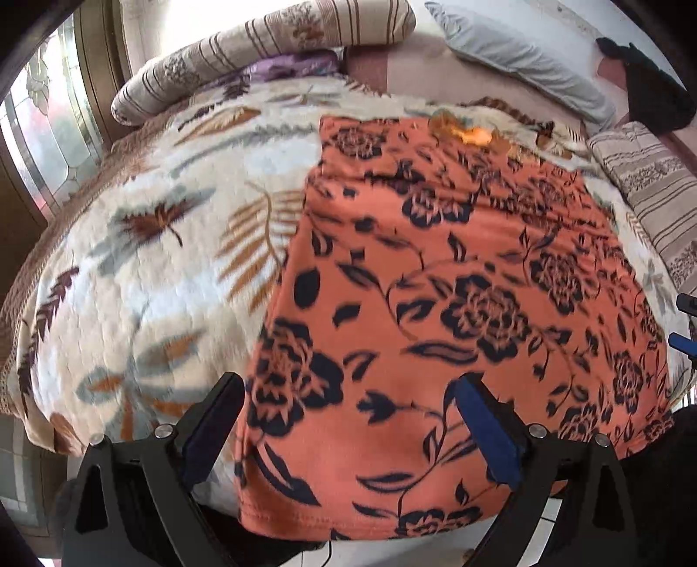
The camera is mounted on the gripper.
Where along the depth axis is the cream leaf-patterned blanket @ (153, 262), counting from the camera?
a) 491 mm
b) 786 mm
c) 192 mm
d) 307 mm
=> c
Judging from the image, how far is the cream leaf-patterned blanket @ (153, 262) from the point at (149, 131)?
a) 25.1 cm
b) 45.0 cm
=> b
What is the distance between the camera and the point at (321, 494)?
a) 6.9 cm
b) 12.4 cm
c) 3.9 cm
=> b
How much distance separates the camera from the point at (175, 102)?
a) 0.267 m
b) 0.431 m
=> b
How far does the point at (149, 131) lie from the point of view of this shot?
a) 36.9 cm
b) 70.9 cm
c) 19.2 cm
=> a
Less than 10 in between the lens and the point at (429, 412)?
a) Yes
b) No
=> a
